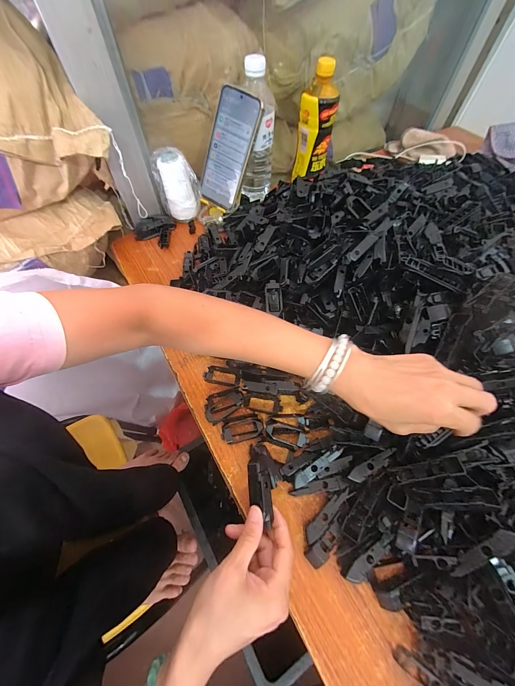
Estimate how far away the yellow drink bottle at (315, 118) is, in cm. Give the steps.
Opposite edges: (324, 55), (310, 177)
True span parallel to the image plane ≈ 23.9 cm
Span in the image = √((324 - 310)² + (177 - 55)²) = 123 px
Focal length ≈ 260 px
Depth = focal length · true span / span in the image = 260 · 23.9 / 123 = 50.5 cm
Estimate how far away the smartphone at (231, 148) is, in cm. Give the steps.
Opposite edges: (244, 90), (217, 207)
True span parallel to the image plane ≈ 20.3 cm
Span in the image = √((244 - 217)² + (207 - 90)²) = 120 px
Depth = focal length · true span / span in the image = 260 · 20.3 / 120 = 44.0 cm
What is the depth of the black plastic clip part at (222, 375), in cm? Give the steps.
Opposite edges: (205, 372), (241, 379)
True span parallel to the image plane ≈ 5.0 cm
Span in the image = √((241 - 205)² + (379 - 372)²) = 37 px
Depth = focal length · true span / span in the image = 260 · 5.0 / 37 = 35.1 cm
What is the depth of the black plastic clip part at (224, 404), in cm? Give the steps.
Opposite edges: (204, 414), (243, 394)
True span parallel to the image plane ≈ 5.6 cm
Span in the image = √((243 - 204)² + (414 - 394)²) = 44 px
Depth = focal length · true span / span in the image = 260 · 5.6 / 44 = 33.1 cm
